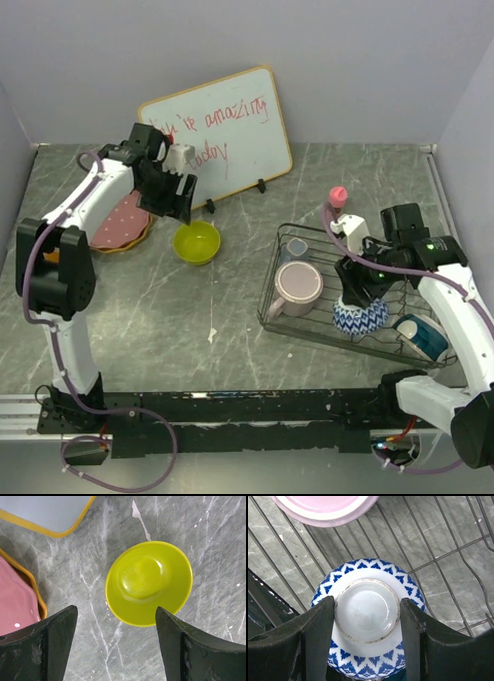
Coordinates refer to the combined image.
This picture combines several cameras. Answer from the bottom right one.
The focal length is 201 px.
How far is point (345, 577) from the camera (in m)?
0.16
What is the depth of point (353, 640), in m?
0.14
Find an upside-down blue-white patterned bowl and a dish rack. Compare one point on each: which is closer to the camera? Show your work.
Upside-down blue-white patterned bowl: pixel (366, 660), depth ~ 14.7 cm
Dish rack: pixel (454, 554), depth ~ 26.4 cm
Depths: 14.7 < 26.4
Answer: upside-down blue-white patterned bowl
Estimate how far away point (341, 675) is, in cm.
32.7
